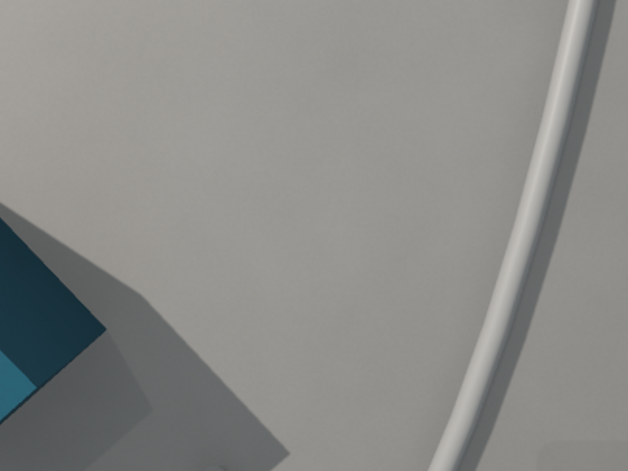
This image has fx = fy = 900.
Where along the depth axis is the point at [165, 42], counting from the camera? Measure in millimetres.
204 mm.
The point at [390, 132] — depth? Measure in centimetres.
Maybe 20 cm.
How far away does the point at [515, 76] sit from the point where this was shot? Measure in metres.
Looks like 0.20 m.
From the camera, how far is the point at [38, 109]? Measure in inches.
8 in.
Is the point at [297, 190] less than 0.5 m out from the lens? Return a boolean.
True
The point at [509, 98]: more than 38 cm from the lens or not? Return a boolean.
False
